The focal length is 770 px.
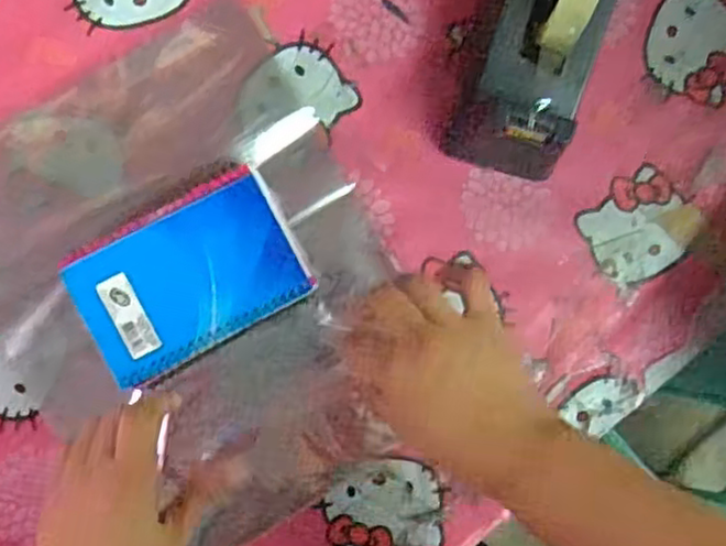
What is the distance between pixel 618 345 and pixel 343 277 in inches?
7.90

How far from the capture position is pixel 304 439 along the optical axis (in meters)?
0.533

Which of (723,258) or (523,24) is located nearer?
(523,24)

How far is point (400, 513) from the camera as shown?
0.531m

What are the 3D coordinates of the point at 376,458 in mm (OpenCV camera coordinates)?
(9, 128, 532)

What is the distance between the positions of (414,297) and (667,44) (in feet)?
0.934

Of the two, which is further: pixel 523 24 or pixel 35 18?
pixel 35 18

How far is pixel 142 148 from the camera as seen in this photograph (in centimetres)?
52.5

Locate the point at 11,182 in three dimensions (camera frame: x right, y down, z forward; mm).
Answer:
(-234, -61, 515)

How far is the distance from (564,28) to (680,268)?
0.663 feet

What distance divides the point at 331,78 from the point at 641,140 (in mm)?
226

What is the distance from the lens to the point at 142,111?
0.526 m

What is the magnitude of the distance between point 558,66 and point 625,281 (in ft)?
0.558

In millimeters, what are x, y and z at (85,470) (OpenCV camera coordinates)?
(-152, 108, 423)

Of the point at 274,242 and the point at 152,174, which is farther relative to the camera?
the point at 152,174

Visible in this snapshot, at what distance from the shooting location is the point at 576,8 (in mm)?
444

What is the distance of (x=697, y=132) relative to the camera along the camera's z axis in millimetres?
555

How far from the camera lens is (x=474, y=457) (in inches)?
16.42

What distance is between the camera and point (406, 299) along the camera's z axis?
0.438m

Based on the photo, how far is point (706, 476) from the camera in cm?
117.1

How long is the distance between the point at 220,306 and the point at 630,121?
31.7cm
